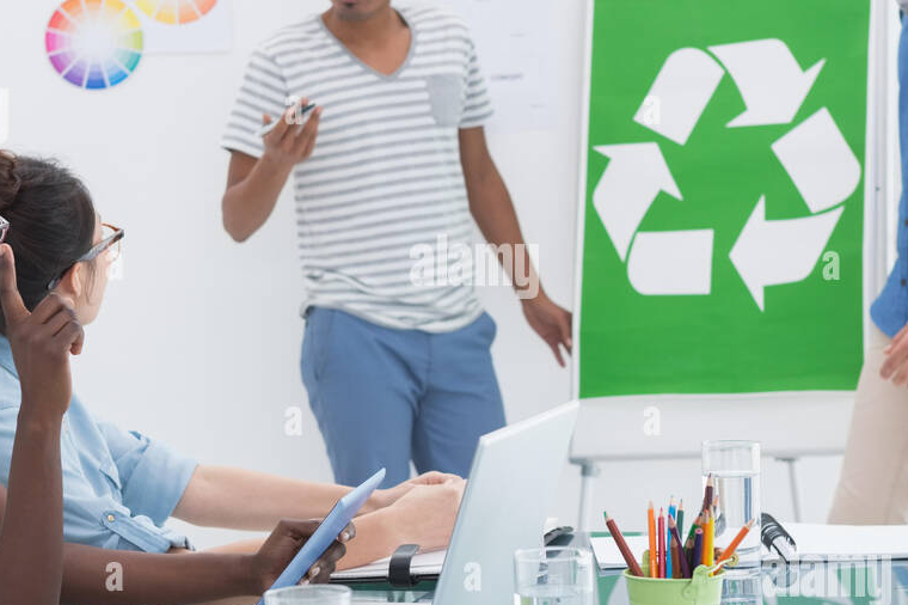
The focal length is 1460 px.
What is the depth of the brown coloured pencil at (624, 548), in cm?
125.0
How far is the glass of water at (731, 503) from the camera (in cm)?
168.0
